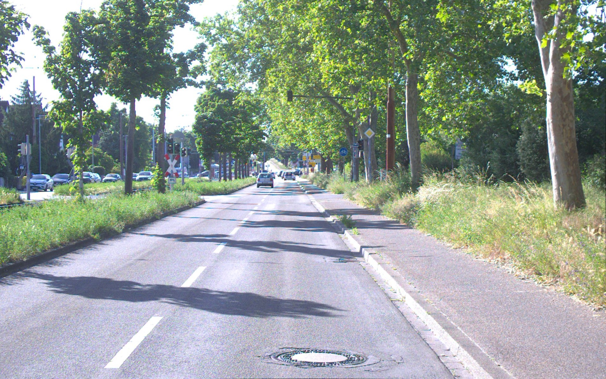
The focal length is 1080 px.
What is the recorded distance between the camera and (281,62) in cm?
5736

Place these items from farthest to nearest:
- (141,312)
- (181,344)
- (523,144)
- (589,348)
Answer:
(523,144) > (141,312) > (181,344) > (589,348)

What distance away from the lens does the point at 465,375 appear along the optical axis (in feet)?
27.3

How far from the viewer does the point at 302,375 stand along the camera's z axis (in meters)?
8.14

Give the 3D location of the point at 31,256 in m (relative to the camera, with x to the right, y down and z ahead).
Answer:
(-4.31, 1.12, 17.32)

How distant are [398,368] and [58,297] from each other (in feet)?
18.9

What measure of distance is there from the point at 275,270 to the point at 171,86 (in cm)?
2472

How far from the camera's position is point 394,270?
52.9ft

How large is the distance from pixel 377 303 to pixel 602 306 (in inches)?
112

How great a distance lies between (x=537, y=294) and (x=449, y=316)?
197 centimetres

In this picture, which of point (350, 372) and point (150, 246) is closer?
point (350, 372)

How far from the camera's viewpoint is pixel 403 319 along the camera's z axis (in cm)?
1141

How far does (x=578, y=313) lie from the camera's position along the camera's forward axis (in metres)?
10.9

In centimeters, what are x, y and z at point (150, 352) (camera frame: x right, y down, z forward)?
(-127, 140, 913)

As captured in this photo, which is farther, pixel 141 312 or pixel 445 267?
pixel 445 267

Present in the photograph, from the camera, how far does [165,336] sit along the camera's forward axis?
1004 cm

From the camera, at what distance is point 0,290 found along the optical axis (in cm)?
1367

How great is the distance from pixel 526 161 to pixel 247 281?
106ft

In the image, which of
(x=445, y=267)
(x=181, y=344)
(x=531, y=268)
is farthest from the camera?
(x=445, y=267)

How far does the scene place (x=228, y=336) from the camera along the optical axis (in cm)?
1007

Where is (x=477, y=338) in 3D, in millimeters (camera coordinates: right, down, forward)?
(1561, 1339, 9557)

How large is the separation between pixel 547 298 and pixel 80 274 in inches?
275
